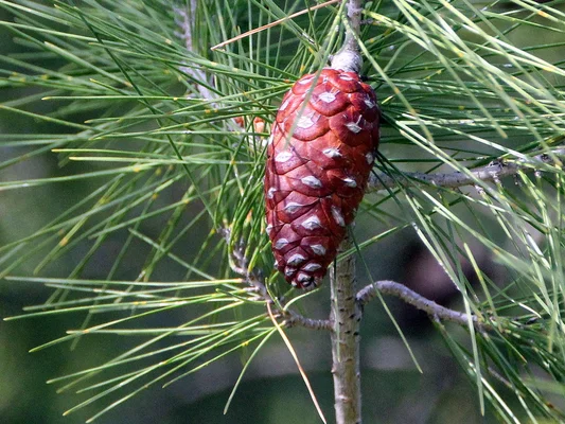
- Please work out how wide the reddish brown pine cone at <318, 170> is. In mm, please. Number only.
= 38
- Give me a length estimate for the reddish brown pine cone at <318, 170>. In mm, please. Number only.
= 82
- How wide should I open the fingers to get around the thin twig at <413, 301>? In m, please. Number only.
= 0.006
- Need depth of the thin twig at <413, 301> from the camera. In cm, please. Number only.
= 53.4
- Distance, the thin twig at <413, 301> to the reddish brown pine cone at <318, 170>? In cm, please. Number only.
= 13.4
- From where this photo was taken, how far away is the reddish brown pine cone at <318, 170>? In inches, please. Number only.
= 16.6
